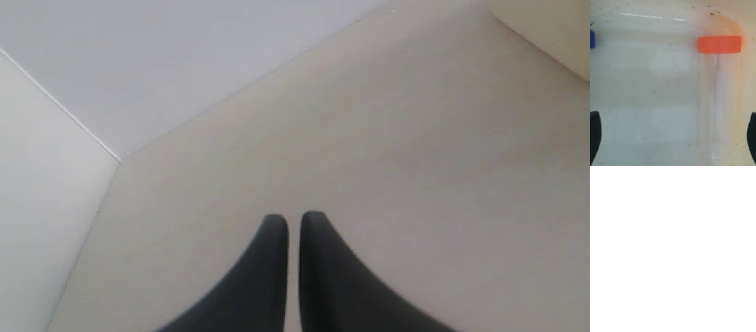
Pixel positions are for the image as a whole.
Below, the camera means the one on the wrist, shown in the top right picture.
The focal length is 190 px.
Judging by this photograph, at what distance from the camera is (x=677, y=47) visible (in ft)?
0.53

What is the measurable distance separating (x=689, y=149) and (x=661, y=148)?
0.087ft

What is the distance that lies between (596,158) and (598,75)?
0.08 m

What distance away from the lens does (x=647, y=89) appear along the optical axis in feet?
0.54

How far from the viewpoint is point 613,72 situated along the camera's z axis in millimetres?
157

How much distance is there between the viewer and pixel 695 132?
179 mm

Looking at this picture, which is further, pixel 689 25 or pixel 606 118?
pixel 689 25

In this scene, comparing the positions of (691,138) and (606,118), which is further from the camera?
(691,138)

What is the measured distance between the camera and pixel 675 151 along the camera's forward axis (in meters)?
0.18

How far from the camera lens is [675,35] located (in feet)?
0.52

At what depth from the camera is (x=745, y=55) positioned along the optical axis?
172 millimetres

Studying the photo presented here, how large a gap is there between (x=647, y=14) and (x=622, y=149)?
0.12m

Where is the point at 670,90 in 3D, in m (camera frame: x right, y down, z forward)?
(-0.002, 0.007, 0.167)

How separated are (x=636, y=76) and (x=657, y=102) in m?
0.03

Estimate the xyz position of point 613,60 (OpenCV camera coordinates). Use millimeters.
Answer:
(-48, -19, 155)

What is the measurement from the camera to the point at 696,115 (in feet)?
0.58
